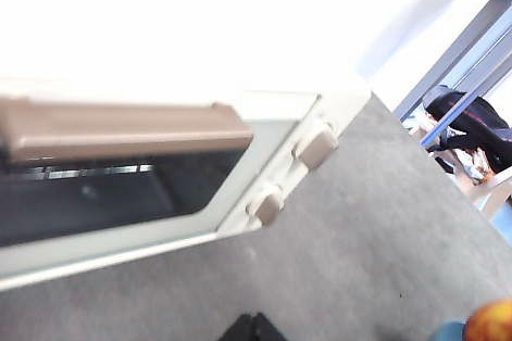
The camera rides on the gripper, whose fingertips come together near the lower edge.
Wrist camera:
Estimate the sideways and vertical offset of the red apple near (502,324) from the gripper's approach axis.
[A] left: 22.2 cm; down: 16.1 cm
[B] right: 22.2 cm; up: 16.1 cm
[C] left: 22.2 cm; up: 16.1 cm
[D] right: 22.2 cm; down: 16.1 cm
[D] right: 22.2 cm; down: 16.1 cm
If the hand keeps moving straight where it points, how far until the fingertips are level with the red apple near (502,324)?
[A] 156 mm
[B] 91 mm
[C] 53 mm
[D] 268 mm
[D] 268 mm
